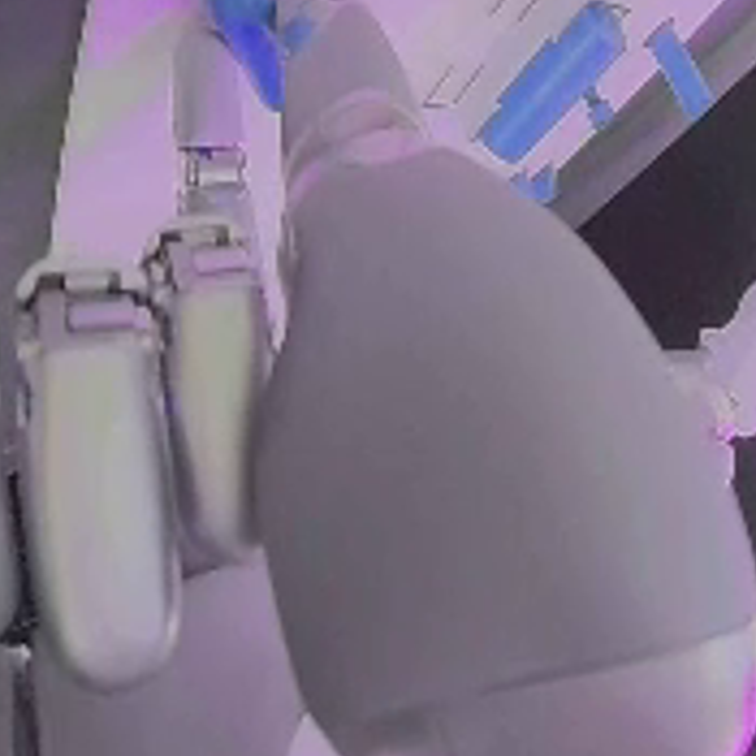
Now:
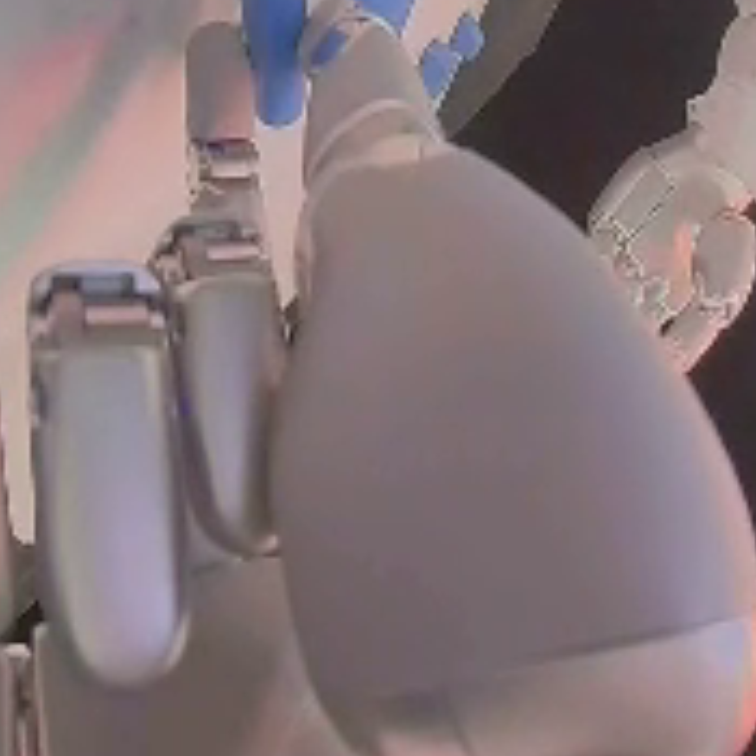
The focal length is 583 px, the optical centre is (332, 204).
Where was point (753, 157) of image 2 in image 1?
[751, 391]
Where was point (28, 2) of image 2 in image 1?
out of view
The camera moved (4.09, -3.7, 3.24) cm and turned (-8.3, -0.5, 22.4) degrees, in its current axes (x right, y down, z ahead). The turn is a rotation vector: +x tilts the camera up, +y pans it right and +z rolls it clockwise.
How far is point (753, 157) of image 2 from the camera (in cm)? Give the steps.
Match in image 1: (751, 391)
Lens distortion: too large to triangulate
Depth ≈ 31.3 cm
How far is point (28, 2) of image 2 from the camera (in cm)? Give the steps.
Match in image 1: out of view, so can't triangulate
Depth ≈ 9.7 cm
